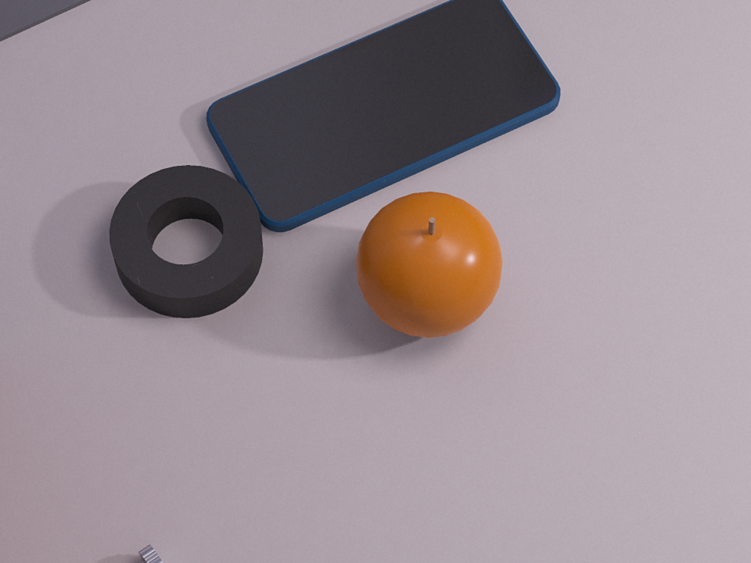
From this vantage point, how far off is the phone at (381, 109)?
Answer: Approximately 0.765 meters.
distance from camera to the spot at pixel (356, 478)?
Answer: Approximately 0.696 meters.
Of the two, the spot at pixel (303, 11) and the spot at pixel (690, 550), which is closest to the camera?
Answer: The spot at pixel (690, 550).
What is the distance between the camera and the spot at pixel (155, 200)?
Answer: Approximately 0.732 meters.
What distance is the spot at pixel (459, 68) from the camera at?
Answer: Approximately 0.775 meters.
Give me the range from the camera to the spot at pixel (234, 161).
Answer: Approximately 0.753 meters.
